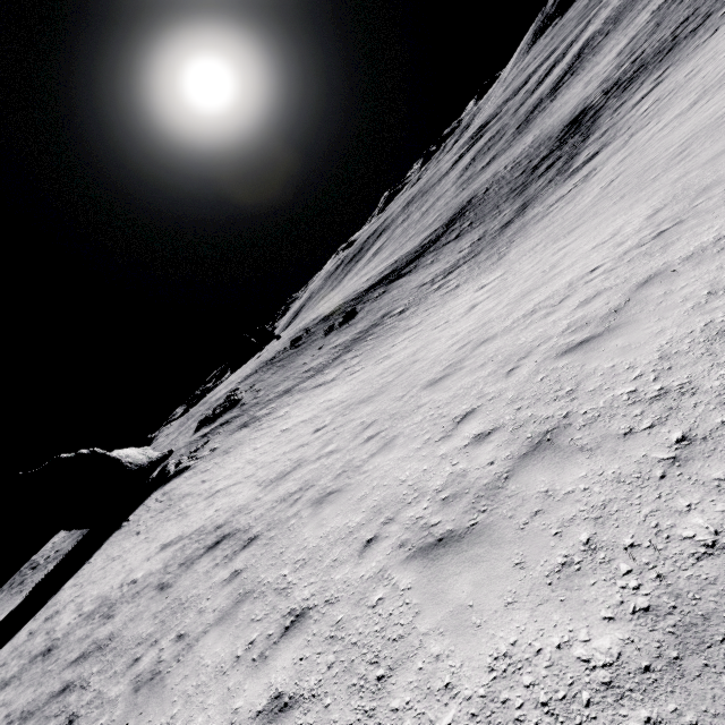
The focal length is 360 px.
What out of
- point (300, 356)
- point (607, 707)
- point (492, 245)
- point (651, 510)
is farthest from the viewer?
point (300, 356)

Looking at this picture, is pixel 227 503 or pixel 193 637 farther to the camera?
pixel 227 503

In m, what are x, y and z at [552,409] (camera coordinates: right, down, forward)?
(2.66, 0.66, 5.09)

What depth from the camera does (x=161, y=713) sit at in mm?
5180

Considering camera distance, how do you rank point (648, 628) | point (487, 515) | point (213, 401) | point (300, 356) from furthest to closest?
point (213, 401), point (300, 356), point (487, 515), point (648, 628)

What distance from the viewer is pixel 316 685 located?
12.3ft

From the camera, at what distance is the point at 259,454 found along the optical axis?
16844mm

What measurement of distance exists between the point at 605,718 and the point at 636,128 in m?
29.0

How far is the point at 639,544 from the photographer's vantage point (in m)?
2.84

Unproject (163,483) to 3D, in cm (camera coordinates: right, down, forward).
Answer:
(-1291, 783, 2353)

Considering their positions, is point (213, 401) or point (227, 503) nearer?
point (227, 503)

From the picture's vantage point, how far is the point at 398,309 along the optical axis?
99.1ft

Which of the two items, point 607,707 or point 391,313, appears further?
point 391,313

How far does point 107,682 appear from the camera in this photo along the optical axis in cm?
714

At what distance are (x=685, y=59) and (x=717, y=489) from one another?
3341 centimetres

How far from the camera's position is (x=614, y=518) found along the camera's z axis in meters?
3.15

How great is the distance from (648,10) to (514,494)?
61878mm

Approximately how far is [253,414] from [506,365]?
22920 mm

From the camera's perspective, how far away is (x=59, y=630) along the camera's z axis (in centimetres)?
1237

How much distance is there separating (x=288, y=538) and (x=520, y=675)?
5.58 m

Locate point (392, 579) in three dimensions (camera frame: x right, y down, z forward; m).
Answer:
(0.36, 2.60, 4.34)

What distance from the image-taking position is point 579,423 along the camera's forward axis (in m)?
4.48

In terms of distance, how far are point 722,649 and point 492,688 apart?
146 cm
